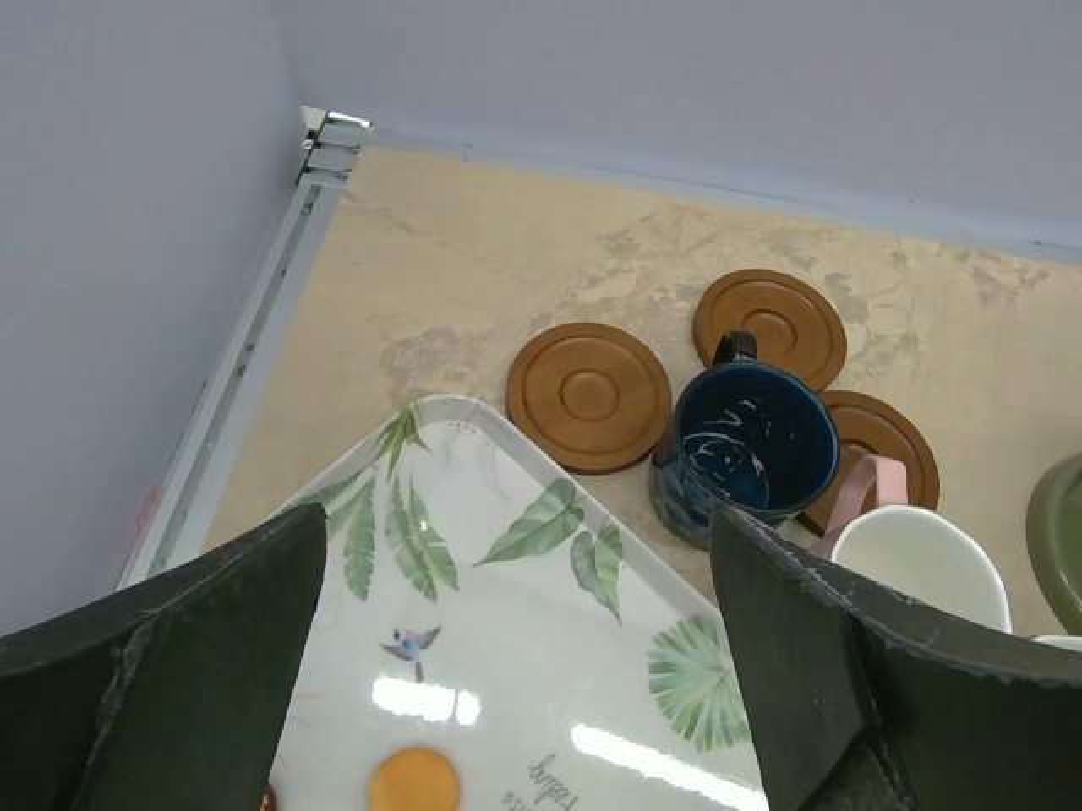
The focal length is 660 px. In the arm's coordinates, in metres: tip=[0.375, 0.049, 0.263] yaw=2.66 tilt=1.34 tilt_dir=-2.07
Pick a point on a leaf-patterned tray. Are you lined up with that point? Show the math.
Leaf-patterned tray: pixel (497, 629)
Spot straight below the gripper: (503, 667)
Gap right in the image ~ -0.004 m
Gap up in the image ~ 0.021 m
Image right, in the arm's axes = (cos(yaw), sin(yaw)) = (cos(2.66), sin(2.66)) = (-0.886, 0.463)
Image up, in the arm's axes = (-sin(yaw), cos(yaw)) = (-0.463, -0.886)
Move = gap right * image right + gap up * image up = -0.004 * (-0.886, 0.463) + 0.021 * (-0.463, -0.886) = (-0.006, -0.020) m
Goal = tip + move = (0.375, 0.049) + (-0.006, -0.020) = (0.369, 0.029) m
Distance to move = sqrt((-0.006)**2 + (-0.020)**2) = 0.021 m
Lined up (within 0.02 m)? 0.021 >= 0.02, so no
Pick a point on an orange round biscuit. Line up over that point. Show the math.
Orange round biscuit: pixel (415, 778)
Spot straight below the gripper: (503, 667)
Gap right in the image ~ -0.042 m
Gap up in the image ~ -0.053 m
Image right, in the arm's axes = (cos(yaw), sin(yaw)) = (cos(2.66), sin(2.66)) = (-0.886, 0.463)
Image up, in the arm's axes = (-sin(yaw), cos(yaw)) = (-0.463, -0.886)
Move = gap right * image right + gap up * image up = -0.042 * (-0.886, 0.463) + (-0.053) * (-0.463, -0.886) = (0.062, 0.028) m
Goal = tip + move = (0.375, 0.049) + (0.062, 0.028) = (0.437, 0.077) m
Distance to move = sqrt(0.062**2 + 0.028**2) = 0.068 m
Already lined up (within 0.02 m)? 0.068 >= 0.02, so no
